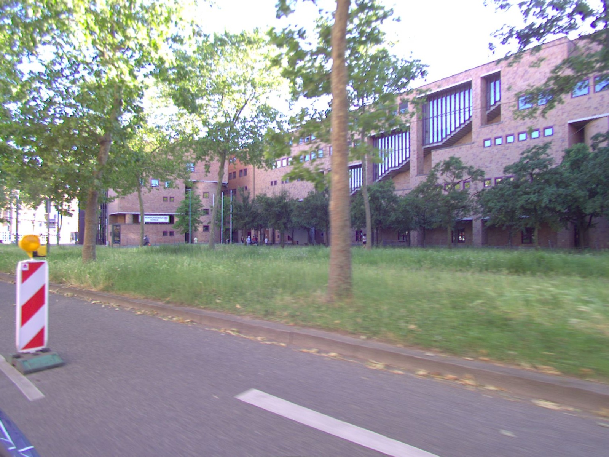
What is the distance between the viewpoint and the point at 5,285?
1169 centimetres

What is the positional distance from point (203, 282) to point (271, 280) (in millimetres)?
1559

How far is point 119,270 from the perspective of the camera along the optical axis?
9978mm

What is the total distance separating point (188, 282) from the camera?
8.10 m

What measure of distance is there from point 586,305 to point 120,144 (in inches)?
595

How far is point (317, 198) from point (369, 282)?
2781 centimetres

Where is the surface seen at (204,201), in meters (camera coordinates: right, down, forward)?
(-20.28, -5.39, 76.72)

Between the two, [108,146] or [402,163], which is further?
[402,163]

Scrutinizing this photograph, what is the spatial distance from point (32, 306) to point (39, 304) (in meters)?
0.12

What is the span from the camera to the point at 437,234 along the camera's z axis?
169 feet

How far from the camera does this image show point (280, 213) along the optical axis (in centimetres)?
3950

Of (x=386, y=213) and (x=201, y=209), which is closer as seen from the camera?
(x=386, y=213)

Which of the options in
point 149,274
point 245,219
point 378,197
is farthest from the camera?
point 245,219

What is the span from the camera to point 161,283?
829 cm

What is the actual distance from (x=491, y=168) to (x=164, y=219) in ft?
189

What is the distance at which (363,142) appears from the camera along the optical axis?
707 cm

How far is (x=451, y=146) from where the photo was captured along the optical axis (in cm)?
5029

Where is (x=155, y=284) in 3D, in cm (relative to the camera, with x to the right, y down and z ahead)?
(-344, 125, 865)

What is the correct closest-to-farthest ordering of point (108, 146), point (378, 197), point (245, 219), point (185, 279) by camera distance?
point (185, 279) < point (108, 146) < point (378, 197) < point (245, 219)

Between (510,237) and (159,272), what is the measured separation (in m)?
35.4

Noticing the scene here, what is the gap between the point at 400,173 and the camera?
56362 mm

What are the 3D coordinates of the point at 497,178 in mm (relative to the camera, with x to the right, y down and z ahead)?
(21223, -5404, 42296)

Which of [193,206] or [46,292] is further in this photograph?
[193,206]
